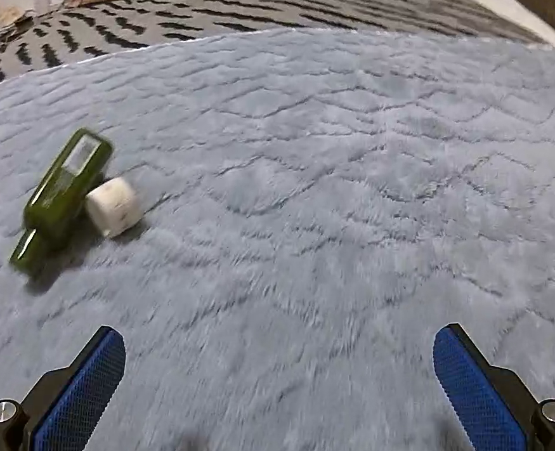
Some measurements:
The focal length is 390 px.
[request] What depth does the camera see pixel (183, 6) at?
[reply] 87.9 cm
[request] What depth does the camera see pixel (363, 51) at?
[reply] 46.7 cm
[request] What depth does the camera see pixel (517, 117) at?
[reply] 34.2 cm
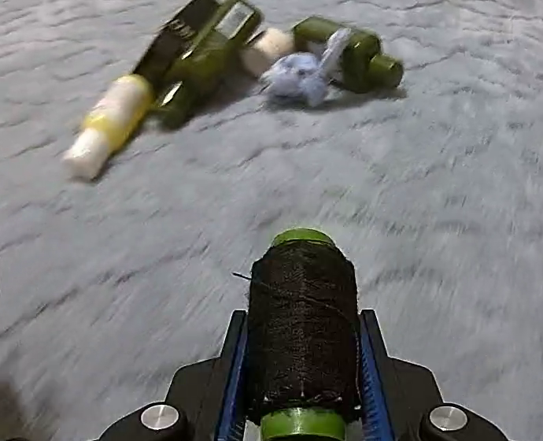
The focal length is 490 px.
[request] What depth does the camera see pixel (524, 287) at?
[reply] 18.5 cm
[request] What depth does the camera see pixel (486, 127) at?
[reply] 26.6 cm
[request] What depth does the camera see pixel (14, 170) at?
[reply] 30.0 cm
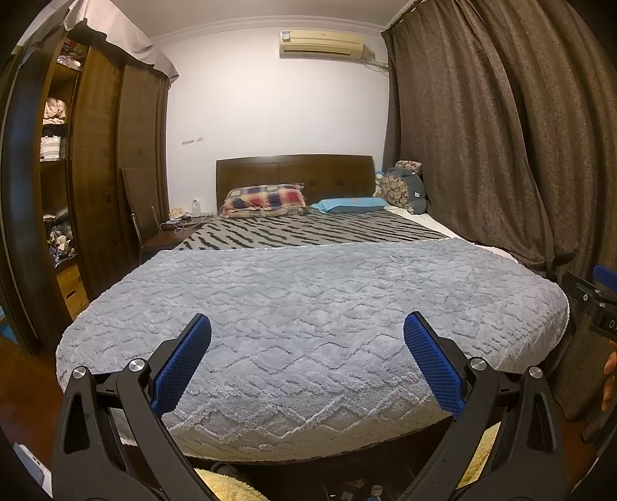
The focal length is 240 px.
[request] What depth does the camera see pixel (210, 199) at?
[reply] 206.6 cm
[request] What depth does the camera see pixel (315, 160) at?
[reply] 205.6 cm
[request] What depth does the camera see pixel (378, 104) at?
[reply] 198.8 cm
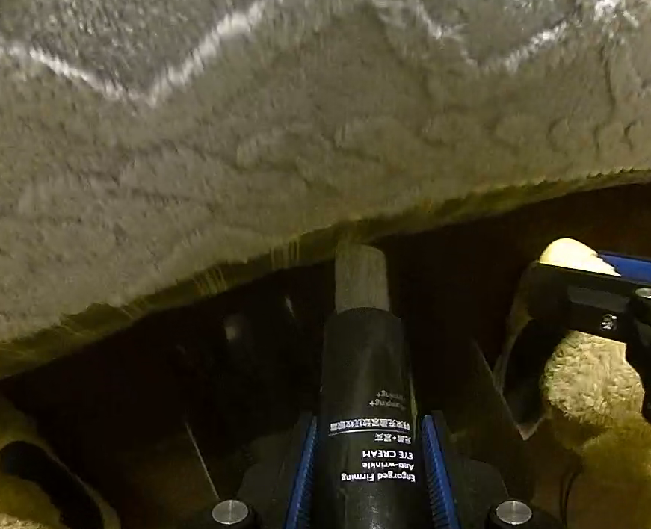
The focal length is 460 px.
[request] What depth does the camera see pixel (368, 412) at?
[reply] 10.1 cm
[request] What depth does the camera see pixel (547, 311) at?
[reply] 12.7 cm
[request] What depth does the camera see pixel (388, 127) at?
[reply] 14.4 cm
